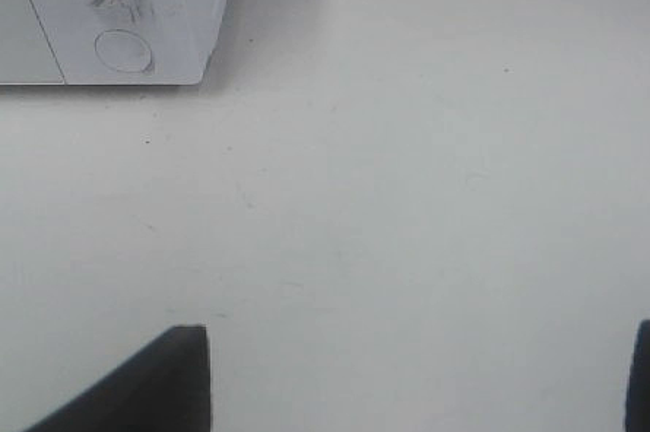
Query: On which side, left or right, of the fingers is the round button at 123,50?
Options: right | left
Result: left
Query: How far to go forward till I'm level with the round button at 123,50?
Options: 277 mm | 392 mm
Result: 392 mm
